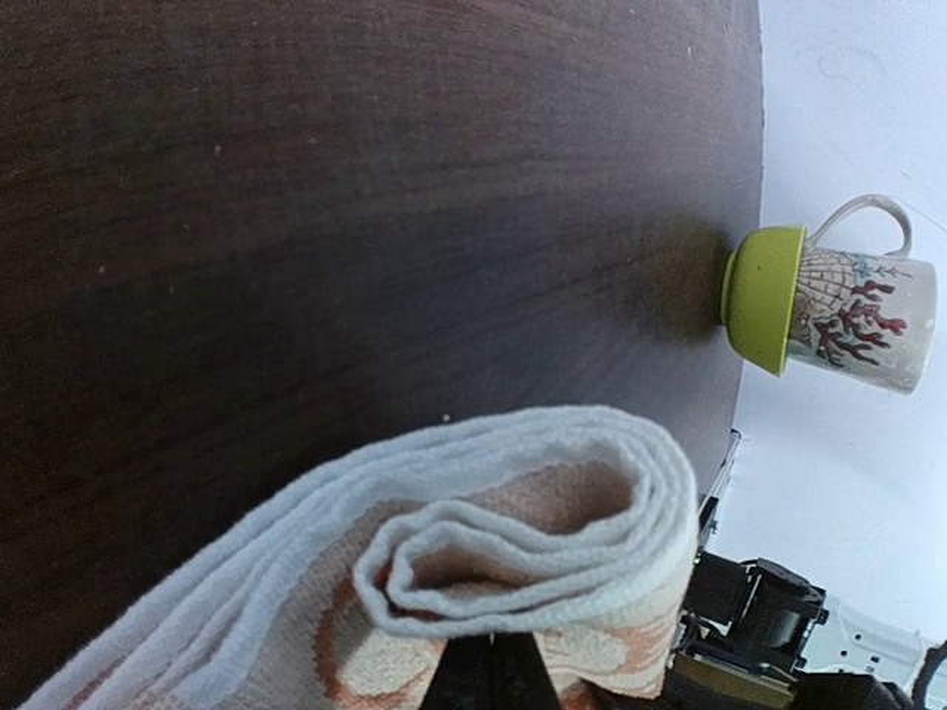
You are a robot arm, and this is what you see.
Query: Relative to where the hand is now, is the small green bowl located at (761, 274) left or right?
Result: From what I can see, right.
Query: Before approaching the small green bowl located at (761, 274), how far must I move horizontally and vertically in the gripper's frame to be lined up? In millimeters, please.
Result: Shift 171mm right and 27mm up.
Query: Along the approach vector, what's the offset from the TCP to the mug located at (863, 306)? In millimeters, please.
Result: 178mm or so.
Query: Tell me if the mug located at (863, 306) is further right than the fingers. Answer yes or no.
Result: yes
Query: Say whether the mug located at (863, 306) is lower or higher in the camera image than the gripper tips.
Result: In the camera image, the mug located at (863, 306) appears higher than the gripper tips.
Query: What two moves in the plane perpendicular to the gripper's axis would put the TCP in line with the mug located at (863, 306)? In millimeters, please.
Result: It's 229mm right and 21mm up.
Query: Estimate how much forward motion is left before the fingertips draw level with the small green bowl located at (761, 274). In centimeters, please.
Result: About 21.8cm.
